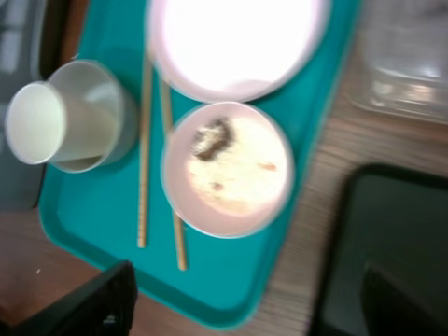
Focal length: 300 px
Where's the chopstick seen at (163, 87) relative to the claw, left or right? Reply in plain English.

Relative to the end effector, the chopstick seen at (163, 87) falls on the left.

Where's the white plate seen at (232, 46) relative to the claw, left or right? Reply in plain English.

Relative to the end effector, the white plate seen at (232, 46) falls on the left.

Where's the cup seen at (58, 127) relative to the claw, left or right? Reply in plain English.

Relative to the end effector, the cup seen at (58, 127) falls on the left.

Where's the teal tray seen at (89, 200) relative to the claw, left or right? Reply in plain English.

Relative to the end effector, the teal tray seen at (89, 200) falls on the left.

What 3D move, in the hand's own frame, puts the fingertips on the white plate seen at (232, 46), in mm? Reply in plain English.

The TCP reaches the white plate seen at (232, 46) after a tool-frame translation of 17 mm to the left, 55 mm up and 261 mm forward.

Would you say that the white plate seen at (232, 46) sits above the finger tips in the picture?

Yes.

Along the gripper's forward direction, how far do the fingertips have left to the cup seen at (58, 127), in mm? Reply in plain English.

In the gripper's forward direction, the gap from the tips to the cup seen at (58, 127) measures 189 mm.

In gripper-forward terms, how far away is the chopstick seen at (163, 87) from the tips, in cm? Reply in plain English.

Along the tool axis, the chopstick seen at (163, 87) sits beyond the tool tip by 27.2 cm.

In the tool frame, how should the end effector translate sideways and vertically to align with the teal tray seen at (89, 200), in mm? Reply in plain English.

The alignment correction needed for the teal tray seen at (89, 200) in the gripper's own frame is 198 mm to the left and 121 mm down.

